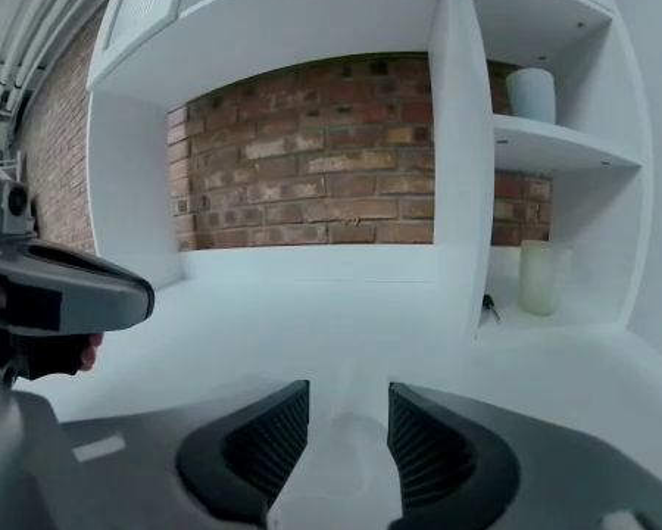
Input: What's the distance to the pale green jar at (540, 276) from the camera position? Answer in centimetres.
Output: 23.1 cm.
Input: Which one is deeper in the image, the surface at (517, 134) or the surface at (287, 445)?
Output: The surface at (517, 134).
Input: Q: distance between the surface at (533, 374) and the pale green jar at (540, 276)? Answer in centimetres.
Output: 14.9 cm.
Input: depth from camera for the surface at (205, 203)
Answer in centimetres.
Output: 64.0 cm.
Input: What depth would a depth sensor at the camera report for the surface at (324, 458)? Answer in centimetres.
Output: 12.2 cm.
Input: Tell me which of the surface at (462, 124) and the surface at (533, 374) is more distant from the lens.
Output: The surface at (462, 124).
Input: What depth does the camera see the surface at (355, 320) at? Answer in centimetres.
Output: 32.3 cm.
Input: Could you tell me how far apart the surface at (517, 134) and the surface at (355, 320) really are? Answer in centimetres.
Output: 31.7 cm.
